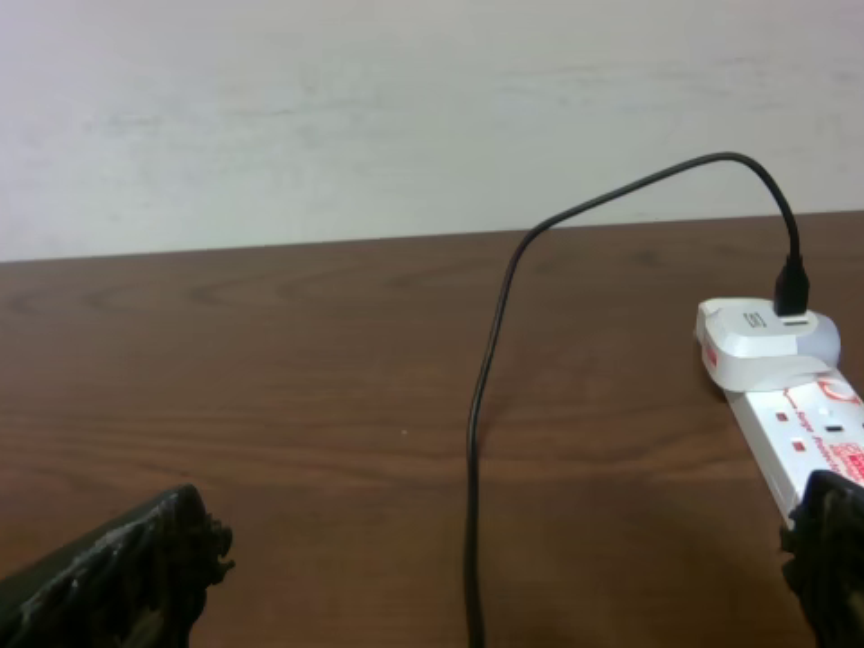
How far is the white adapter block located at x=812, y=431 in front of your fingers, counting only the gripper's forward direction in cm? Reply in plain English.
17.4cm or so.
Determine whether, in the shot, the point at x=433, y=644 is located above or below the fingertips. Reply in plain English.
In the shot, the point at x=433, y=644 is below the fingertips.
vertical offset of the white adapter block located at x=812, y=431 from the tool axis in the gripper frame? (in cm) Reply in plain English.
It's 10.1cm down in the gripper's frame.
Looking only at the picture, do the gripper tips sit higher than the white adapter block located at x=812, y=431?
No.
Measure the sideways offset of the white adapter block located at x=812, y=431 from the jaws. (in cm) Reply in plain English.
Looks like 16.2cm right.
